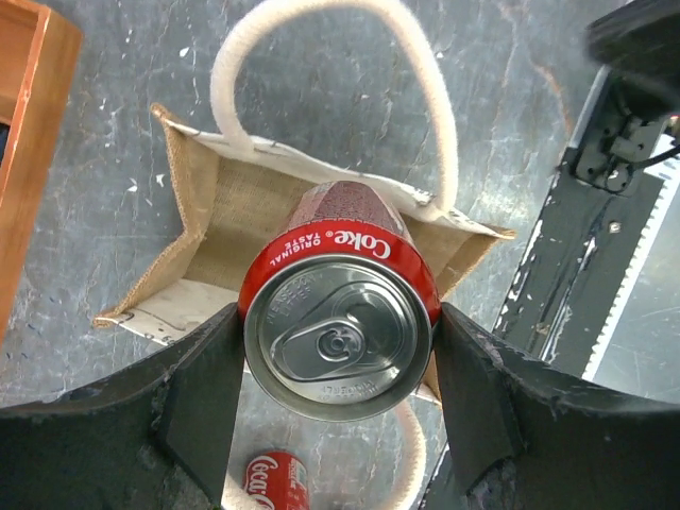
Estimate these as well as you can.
> Where along the depth axis is the point at (x=383, y=136), counting from the camera?
38.4 cm.
> Is the red Coke can at pixel (x=338, y=320) at less than 20 cm from the camera?
Yes.
> Can you tell how far the point at (x=196, y=486) is from the camera?
9.2 cm.
> Say which is nearer to the lens: the point at (x=529, y=244) or the point at (x=275, y=275).
The point at (x=275, y=275).
> How far into the scene is the point at (x=580, y=67), counting from the camera?
39.6 cm.
> The red Coke can at pixel (x=338, y=320) is how far from the point at (x=275, y=275)?
2.1 cm.
